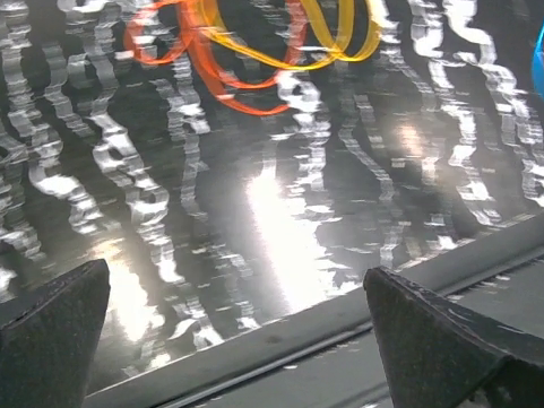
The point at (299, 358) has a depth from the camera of 38.9 cm.
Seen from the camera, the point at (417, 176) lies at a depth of 40.5 cm.
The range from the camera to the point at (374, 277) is 14.7 cm.
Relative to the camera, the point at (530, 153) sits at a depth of 42.3 cm.
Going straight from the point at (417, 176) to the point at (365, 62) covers 11.2 cm.
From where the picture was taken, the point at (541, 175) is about 42.5 cm away.
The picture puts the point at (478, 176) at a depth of 41.5 cm.
